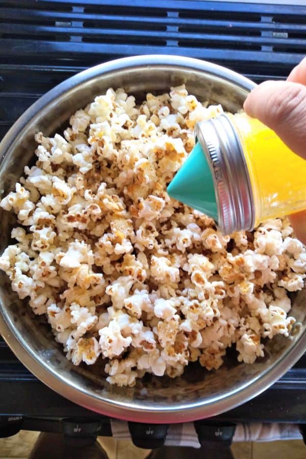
how long the jar lid near (227,173) in real life
(in centimeters) Round it. Leave out the unit.
7

How far is the jar lid near (227,173) from me, looking through this camera in centimeters? Round it. Leave out the unit.
46

